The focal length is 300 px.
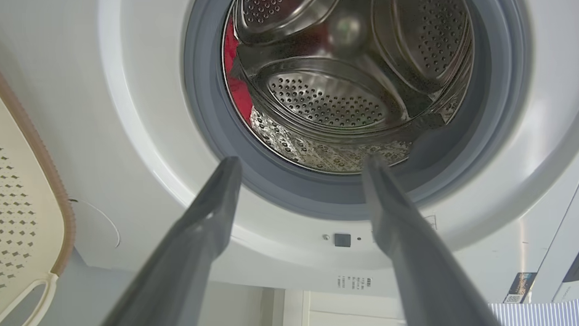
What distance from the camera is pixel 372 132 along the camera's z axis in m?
0.739

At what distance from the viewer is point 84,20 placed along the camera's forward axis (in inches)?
12.07

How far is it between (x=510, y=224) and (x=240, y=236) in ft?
1.127

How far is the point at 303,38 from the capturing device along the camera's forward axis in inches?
25.81

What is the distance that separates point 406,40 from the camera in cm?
59.6

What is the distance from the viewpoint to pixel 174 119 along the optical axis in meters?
0.376

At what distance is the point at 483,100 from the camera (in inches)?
11.46

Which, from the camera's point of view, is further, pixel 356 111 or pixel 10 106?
pixel 356 111

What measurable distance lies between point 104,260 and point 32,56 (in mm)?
348

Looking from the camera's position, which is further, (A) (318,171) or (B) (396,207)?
(A) (318,171)

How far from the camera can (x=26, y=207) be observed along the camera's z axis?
390 millimetres

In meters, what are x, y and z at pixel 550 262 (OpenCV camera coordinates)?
(0.328, 0.127, 0.362)

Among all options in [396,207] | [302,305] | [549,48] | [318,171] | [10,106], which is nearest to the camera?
[396,207]

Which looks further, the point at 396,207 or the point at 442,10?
the point at 442,10

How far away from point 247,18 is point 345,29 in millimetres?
218

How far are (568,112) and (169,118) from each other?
1.410 feet

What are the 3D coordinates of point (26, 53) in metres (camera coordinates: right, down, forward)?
(-0.297, -0.123, 0.343)

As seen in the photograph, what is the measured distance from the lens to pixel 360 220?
39.9 centimetres

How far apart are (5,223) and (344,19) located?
0.644m

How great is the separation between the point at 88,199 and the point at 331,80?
20.40 inches

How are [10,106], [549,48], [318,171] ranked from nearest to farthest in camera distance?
[549,48] < [10,106] < [318,171]

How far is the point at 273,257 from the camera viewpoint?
1.457 feet

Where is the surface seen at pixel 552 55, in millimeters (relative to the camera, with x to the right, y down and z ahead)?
(240, -98, 254)
